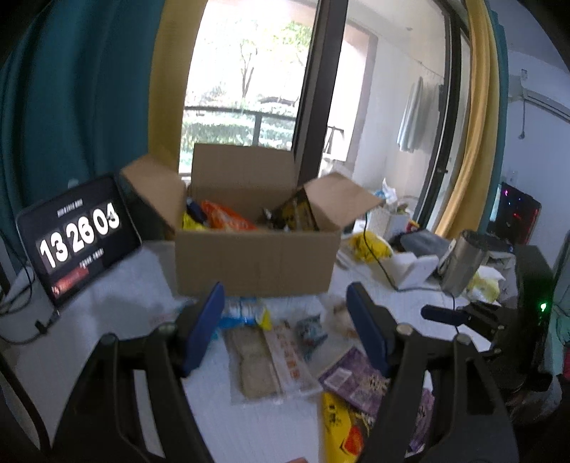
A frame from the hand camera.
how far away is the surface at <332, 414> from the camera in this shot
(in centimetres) 19.2 centimeters or so.
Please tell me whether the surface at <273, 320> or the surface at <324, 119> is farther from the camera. The surface at <324, 119> lies farther out.
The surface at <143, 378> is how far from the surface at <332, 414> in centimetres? About 23.9 centimeters, straight-line.
